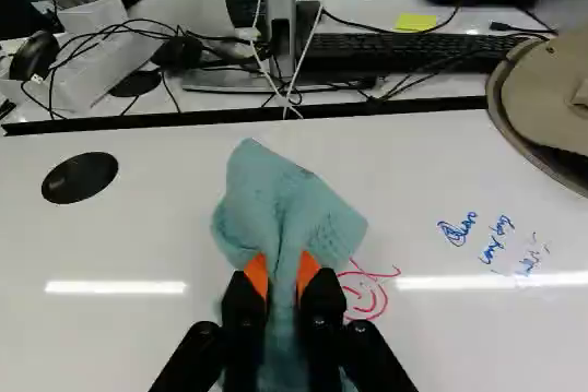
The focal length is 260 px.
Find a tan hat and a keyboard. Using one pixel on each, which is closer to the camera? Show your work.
Tan hat: at (552, 93), depth ≈ 35.2 cm
Keyboard: at (351, 55), depth ≈ 40.1 cm
Compare the depths: 35.2 < 40.1
Answer: tan hat
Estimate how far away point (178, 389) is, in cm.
9.7
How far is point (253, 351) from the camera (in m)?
0.111
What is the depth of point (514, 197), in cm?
27.8
